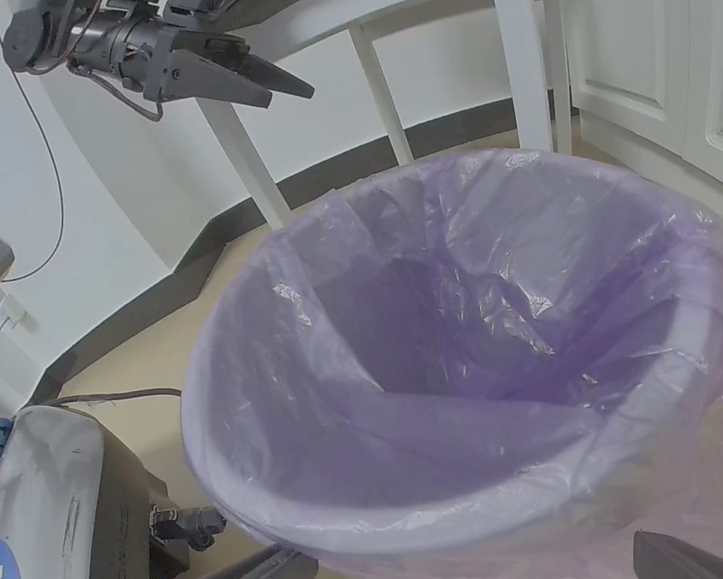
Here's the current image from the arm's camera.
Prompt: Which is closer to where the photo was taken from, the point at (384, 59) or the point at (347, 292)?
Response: The point at (347, 292).

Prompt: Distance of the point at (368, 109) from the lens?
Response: 0.945 m.

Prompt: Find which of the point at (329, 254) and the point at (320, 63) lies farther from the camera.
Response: The point at (320, 63).

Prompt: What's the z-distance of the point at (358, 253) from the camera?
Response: 0.222 m.

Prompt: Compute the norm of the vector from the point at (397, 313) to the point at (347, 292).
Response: 0.036 m.

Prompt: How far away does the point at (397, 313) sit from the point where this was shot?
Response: 0.225 m.

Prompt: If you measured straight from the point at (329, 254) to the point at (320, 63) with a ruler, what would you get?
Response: 0.880 m.

